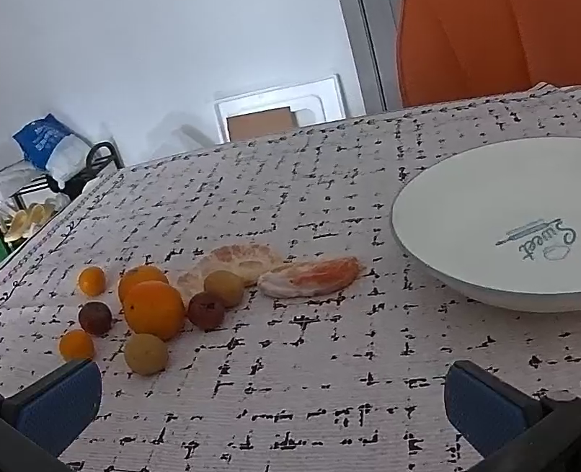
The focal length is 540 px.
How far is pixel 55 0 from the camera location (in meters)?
1.829

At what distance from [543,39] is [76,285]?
827mm

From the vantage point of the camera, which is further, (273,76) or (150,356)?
(273,76)

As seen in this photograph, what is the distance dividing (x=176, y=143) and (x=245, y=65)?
39.7cm

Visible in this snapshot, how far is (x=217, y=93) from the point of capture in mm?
1951

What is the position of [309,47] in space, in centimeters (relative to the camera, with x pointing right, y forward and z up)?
(7.0, 181.3, 66.3)

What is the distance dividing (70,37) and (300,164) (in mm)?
1743

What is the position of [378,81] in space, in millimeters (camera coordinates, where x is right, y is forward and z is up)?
(310, 1826, 544)

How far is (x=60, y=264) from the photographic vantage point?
507 millimetres

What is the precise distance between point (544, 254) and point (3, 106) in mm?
2338

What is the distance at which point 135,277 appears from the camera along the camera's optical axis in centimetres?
38.7

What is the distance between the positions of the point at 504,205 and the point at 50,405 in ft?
1.167

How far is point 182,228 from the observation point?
50.4 cm

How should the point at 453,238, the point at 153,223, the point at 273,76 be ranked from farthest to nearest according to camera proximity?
the point at 273,76 > the point at 153,223 > the point at 453,238

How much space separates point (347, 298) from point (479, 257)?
0.093m

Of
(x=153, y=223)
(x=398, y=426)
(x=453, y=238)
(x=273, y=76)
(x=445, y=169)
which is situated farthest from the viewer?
(x=273, y=76)

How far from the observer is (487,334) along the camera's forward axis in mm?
284

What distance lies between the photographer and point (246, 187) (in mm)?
555

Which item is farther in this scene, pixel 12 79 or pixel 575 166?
pixel 12 79

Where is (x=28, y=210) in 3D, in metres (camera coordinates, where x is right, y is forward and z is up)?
(-1.174, 2.217, 0.114)

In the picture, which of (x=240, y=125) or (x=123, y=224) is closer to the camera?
(x=123, y=224)

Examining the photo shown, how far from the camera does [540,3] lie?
0.811 meters

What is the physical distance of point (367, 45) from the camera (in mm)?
1767
